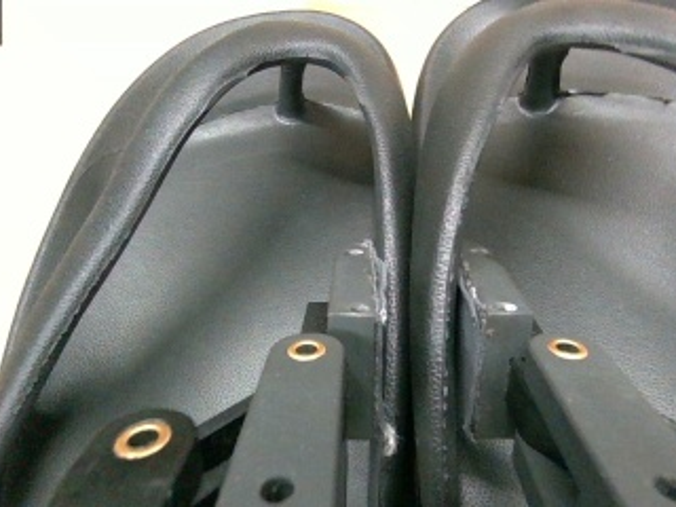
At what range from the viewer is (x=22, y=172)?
0.776ft

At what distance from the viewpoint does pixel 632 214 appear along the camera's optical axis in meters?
0.123

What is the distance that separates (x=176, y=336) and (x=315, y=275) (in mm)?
45

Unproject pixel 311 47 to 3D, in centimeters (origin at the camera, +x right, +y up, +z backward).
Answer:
(-0.6, 4.8, -10.8)

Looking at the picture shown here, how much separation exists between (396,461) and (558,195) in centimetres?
9.3

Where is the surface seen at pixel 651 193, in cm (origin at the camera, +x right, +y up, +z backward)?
(9.0, 1.7, -12.5)

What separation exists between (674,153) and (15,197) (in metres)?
0.273

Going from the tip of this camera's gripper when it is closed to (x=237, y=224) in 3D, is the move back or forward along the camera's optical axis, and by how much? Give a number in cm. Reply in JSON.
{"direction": "forward", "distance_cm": 4.6}

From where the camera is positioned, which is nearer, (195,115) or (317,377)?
(317,377)

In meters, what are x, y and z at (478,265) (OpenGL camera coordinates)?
(0.027, -0.002, -0.087)

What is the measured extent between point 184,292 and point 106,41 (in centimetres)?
20.3

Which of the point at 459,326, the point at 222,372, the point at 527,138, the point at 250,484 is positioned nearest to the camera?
the point at 250,484

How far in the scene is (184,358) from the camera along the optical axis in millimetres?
134

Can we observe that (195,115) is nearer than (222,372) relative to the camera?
Yes

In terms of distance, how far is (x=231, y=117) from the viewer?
0.588 feet

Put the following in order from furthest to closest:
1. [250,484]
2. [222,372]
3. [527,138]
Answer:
[527,138], [222,372], [250,484]

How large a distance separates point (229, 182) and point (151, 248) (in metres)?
0.034

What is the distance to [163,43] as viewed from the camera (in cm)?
25.7

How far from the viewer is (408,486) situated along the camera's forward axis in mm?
83

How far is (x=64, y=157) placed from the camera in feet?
0.765

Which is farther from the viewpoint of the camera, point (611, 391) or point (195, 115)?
point (195, 115)

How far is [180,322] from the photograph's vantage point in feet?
0.466

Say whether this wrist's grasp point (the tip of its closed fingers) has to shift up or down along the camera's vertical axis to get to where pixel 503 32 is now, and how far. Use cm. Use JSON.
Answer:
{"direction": "up", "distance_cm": 5.1}

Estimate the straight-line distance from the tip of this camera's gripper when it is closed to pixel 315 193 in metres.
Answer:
0.061

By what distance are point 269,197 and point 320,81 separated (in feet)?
0.170

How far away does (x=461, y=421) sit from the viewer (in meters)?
0.083

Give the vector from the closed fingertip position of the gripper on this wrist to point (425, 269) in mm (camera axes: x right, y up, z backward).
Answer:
(-1, 3, 25)
